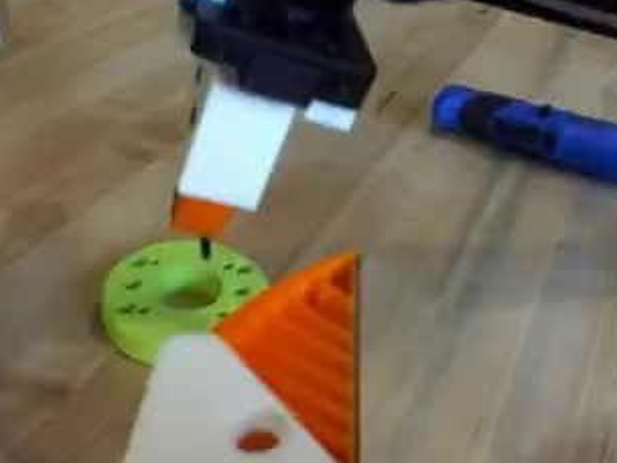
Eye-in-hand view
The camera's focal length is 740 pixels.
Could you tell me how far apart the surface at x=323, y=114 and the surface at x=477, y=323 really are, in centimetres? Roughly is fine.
approx. 21 centimetres
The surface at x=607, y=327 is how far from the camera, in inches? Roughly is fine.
approx. 18 inches
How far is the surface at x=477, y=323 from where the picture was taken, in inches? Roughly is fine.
approx. 17 inches
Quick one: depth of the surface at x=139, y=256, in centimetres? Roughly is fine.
approx. 42 centimetres
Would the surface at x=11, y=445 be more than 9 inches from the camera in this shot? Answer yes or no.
yes
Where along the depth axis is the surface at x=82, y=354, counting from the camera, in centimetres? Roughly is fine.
approx. 38 centimetres
